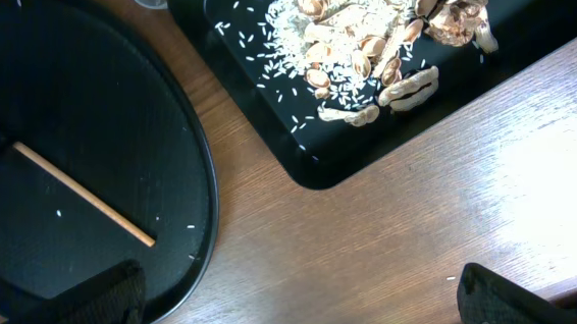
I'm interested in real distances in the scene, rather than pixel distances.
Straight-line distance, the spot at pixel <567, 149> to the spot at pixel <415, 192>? 4.8 in
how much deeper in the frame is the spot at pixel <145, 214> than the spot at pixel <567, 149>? 3.1 in
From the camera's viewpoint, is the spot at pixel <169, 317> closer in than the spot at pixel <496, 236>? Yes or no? no
